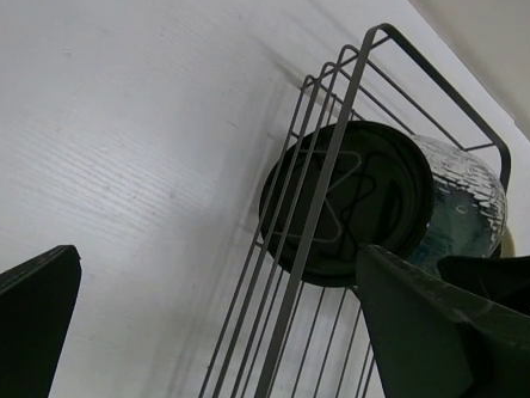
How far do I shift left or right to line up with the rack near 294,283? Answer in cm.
4.8cm right.

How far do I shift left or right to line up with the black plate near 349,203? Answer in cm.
10.3cm right.

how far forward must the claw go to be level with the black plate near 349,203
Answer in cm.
16.2cm.

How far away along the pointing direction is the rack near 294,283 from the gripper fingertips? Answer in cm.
7.8cm.

